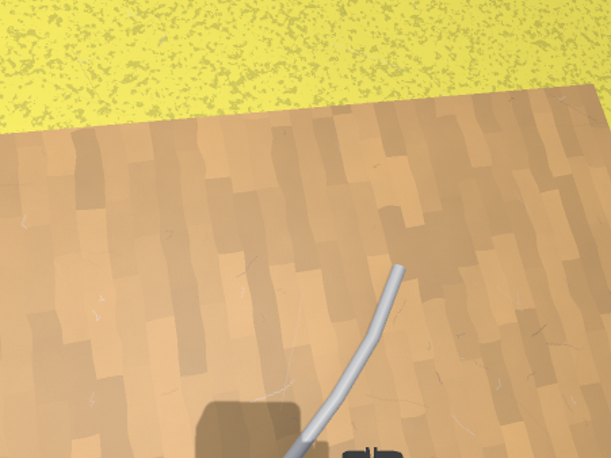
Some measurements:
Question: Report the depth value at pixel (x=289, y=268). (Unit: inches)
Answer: ~9.3 inches

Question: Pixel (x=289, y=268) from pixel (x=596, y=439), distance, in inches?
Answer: ~6.5 inches

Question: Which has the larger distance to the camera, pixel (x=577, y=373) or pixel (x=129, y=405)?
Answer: pixel (x=577, y=373)

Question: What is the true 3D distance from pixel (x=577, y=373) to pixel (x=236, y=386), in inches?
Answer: ~6.5 inches

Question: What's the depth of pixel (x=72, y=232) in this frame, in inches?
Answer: ~8.9 inches

